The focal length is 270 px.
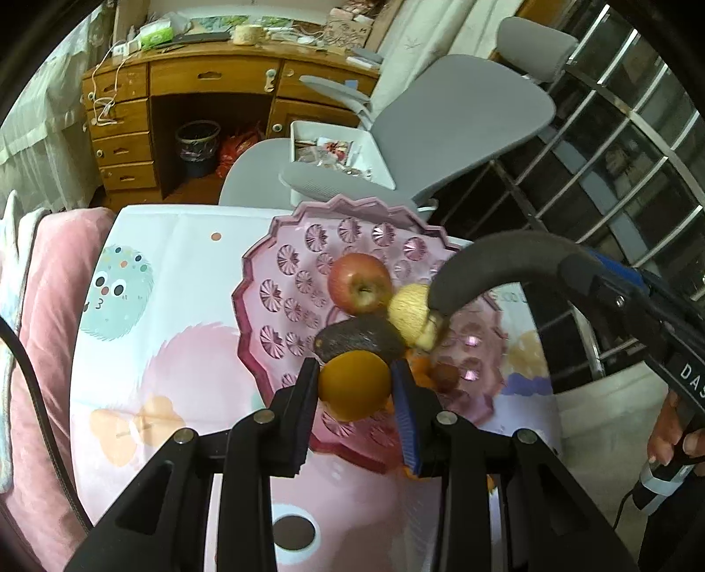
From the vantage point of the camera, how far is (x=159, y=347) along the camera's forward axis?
21.4 centimetres

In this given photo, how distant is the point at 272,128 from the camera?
851mm

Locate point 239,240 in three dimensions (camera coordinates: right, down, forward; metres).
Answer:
(-0.133, -0.070, 0.301)

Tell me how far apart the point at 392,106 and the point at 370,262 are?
673 millimetres

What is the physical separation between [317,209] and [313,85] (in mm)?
657

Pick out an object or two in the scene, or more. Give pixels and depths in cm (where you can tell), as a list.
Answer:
- pink quilt (40, 308)
- red apple (359, 284): 25.5 cm
- grey office chair (441, 119): 49.4 cm
- pink glass fruit bowl (282, 282)
- cartoon-print cloth (146, 335): 21.3 cm
- dark avocado (357, 341): 23.1 cm

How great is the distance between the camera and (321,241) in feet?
0.936

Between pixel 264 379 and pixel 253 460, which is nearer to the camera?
pixel 253 460

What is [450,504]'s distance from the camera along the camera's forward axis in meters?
0.045

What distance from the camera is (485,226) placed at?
2.247 ft

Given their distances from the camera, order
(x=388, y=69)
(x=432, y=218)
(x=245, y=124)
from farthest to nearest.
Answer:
(x=245, y=124) → (x=432, y=218) → (x=388, y=69)

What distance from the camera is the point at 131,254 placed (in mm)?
241

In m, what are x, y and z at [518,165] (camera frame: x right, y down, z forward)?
(0.442, -0.350, 0.550)

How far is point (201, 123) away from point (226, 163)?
11.48 inches

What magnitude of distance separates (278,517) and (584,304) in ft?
0.927

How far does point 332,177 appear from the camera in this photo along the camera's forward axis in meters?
0.370

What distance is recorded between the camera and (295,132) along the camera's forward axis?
2.206 ft

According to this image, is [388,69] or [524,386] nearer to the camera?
[524,386]
